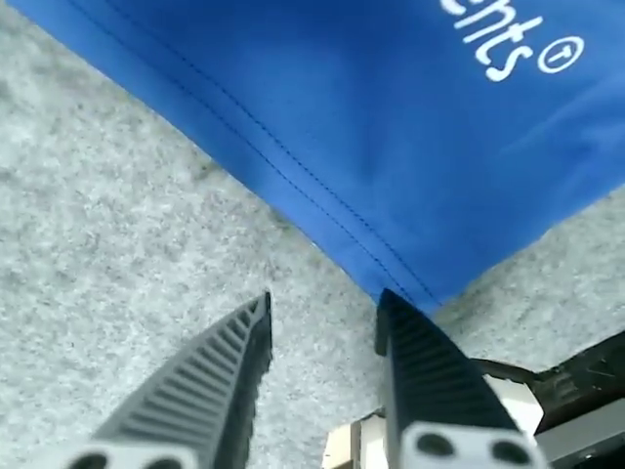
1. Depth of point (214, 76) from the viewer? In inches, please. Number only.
4.8
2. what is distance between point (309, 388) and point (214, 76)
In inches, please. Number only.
5.9
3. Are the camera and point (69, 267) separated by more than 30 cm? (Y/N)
N
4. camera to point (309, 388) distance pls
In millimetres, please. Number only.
213
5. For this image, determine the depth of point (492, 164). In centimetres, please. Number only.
15.5
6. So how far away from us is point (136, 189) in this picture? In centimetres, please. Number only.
14.1
